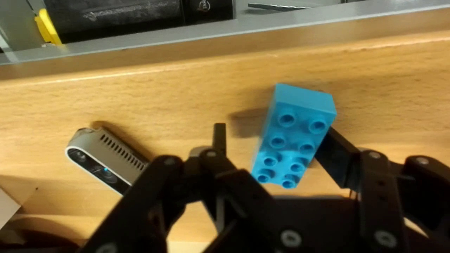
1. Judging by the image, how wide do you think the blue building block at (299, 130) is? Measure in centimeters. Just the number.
3.4
